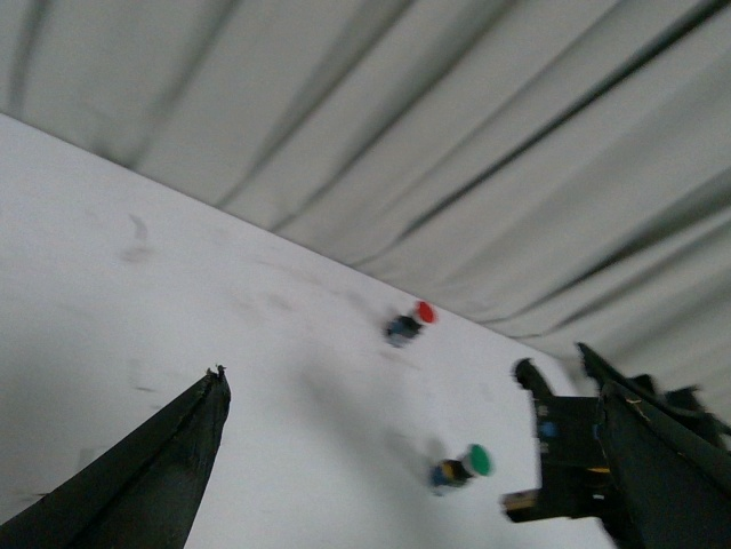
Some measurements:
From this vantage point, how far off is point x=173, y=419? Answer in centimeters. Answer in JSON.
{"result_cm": 8.1}
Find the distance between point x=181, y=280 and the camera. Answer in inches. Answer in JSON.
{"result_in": 19.2}
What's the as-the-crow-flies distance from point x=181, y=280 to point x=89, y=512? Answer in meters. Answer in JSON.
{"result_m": 0.455}
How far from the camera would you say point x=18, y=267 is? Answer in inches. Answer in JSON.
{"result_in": 15.0}
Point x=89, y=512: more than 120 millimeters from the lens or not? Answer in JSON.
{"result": false}
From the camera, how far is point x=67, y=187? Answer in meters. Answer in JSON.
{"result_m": 0.460}
